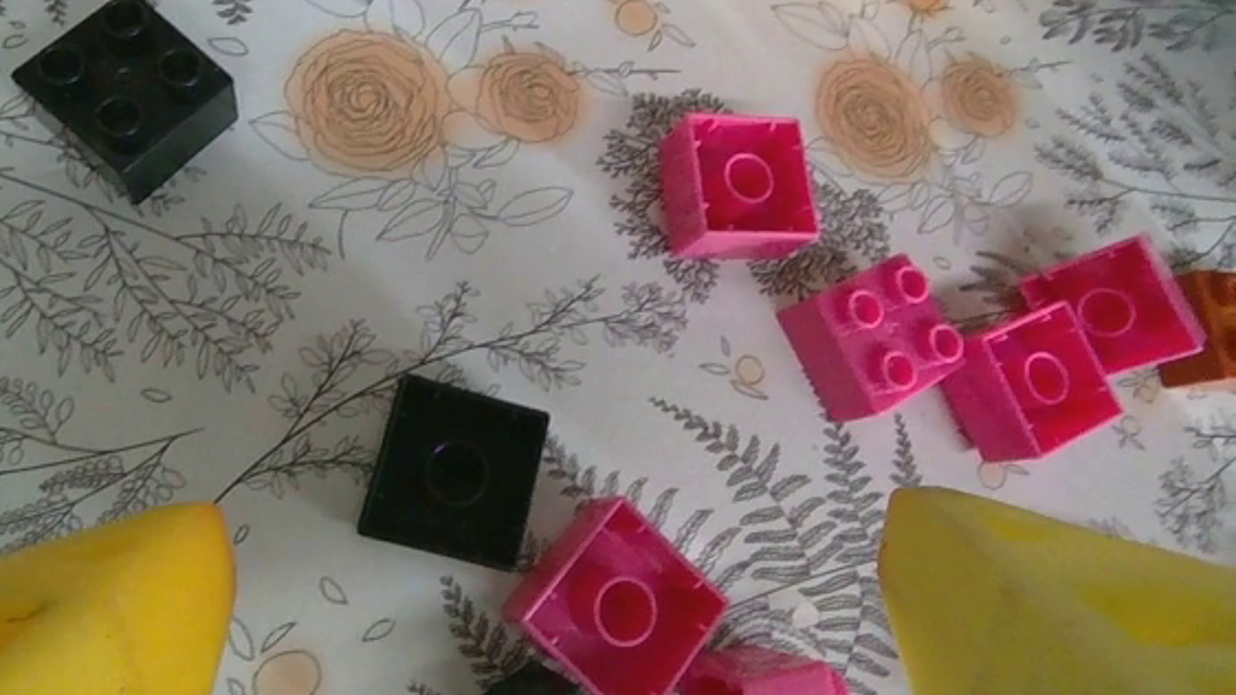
1. Printed on a clear overhead transparency and flipped over, which side of the small black plastic block at <124, 80> would the pink lego at <740, 201> show up on, left or right? Return JSON.
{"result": "left"}
2. Which side of the pink lego at <740, 201>, right or left in the camera view, faces away from the small black plastic block at <124, 80>? Return JSON.
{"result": "right"}
3. Taking the top-left corner as the origin, which would have the maximum y pixel coordinate, the pink lego at <740, 201> or the small black plastic block at <124, 80>? Return JSON.
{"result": "the pink lego"}
